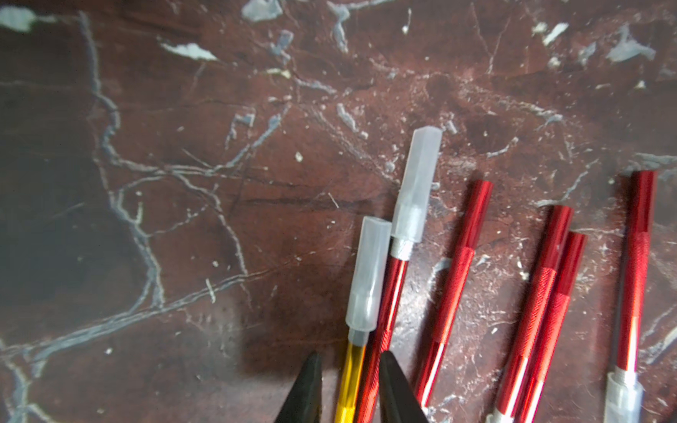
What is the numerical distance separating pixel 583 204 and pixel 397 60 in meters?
0.11

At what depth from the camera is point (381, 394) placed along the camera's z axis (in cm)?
8.6

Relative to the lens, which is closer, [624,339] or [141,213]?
[141,213]

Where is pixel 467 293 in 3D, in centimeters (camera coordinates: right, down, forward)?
(6.0, 3.6, 11.5)

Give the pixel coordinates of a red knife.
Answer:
[374, 362]

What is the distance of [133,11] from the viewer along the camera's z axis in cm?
8.7

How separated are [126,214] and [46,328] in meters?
0.05

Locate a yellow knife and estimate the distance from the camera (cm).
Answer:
(347, 394), 10.7 cm

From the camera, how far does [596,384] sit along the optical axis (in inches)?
5.22

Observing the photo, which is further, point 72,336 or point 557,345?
point 557,345

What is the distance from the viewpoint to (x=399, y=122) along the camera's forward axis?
102 mm

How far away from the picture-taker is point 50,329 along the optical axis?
0.310 ft

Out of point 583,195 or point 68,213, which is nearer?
point 68,213

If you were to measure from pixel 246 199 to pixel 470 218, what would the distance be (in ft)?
0.29

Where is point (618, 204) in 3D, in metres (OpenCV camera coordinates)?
(0.138, -0.003, 0.120)

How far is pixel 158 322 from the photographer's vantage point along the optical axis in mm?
99

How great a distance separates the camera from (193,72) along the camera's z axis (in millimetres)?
91

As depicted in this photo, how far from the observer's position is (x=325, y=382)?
111 mm

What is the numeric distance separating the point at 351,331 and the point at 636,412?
0.16m
